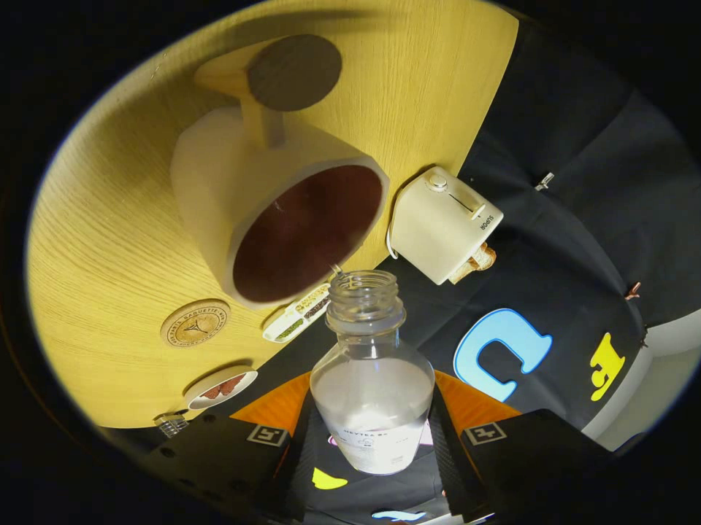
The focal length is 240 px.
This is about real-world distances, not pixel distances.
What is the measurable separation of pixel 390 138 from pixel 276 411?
0.314m

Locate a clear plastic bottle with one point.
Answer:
[372, 379]

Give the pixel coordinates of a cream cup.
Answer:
(270, 211)

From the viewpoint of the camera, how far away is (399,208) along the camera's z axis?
39.9cm

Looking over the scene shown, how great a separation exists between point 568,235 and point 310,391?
1.151 metres

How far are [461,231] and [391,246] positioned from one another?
22.2 cm

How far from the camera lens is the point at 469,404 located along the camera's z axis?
0.081m

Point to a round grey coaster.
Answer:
(295, 71)

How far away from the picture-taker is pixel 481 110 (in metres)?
0.327

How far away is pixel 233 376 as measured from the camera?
0.351m

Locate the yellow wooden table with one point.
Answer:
(109,240)

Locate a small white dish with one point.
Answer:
(221, 386)

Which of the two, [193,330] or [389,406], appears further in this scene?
[193,330]

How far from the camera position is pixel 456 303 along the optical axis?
627 mm

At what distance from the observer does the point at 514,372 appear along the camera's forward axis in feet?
1.697

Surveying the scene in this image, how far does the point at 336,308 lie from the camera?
0.310 ft

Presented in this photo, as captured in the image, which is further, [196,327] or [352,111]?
[196,327]

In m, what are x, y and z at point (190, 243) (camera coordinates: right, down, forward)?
(-0.137, -0.020, 0.171)

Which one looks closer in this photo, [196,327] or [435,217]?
[196,327]

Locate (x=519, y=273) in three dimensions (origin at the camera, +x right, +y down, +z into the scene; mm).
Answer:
(566, 38, 661)

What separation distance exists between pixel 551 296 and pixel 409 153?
2.503ft

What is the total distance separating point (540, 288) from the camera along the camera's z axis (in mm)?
634

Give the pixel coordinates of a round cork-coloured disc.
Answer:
(196,323)
